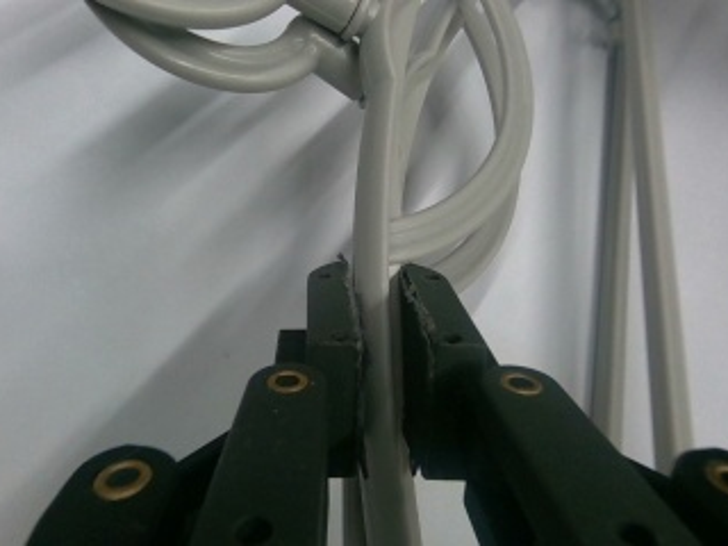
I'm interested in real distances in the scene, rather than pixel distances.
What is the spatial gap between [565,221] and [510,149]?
0.247 ft

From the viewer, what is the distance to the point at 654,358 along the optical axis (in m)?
0.172

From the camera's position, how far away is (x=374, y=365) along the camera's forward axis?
0.088m

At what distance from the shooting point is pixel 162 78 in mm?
162

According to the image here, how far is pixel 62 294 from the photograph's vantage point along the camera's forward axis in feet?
0.411

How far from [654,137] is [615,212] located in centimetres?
4.6

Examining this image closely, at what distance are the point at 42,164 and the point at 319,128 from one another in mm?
88

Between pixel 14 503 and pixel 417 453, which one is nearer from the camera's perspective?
pixel 417 453

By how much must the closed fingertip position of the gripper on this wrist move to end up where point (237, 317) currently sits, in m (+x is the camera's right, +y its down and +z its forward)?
(-0.037, 0.005, 0.023)

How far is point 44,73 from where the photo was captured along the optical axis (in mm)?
150

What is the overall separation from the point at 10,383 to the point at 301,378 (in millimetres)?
90

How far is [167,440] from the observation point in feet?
0.390

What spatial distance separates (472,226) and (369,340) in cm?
3.8

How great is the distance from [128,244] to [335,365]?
90 millimetres

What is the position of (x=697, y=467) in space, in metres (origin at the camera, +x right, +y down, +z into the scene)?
(0.038, 0.022, 0.059)

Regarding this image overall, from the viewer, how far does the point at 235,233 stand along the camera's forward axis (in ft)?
0.482

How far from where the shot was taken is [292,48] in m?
0.106

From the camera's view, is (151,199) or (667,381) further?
(667,381)

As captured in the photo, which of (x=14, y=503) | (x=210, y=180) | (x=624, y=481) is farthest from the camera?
(x=210, y=180)

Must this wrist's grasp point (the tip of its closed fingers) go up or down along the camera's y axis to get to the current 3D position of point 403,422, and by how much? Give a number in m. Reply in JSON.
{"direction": "down", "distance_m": 0.018}

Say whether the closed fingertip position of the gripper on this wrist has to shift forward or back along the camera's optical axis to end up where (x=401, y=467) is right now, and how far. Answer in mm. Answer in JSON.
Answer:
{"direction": "back", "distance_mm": 32}

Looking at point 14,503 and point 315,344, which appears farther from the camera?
point 14,503

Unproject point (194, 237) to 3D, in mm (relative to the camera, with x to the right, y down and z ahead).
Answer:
(-50, -10, 142)

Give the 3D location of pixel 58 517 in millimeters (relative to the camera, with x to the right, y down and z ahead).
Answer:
(-31, 25, 48)

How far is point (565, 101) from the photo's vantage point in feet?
0.713

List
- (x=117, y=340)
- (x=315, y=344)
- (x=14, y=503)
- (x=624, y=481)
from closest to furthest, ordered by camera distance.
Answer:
(x=624, y=481) → (x=315, y=344) → (x=14, y=503) → (x=117, y=340)

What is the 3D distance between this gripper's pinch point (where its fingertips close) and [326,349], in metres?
0.040
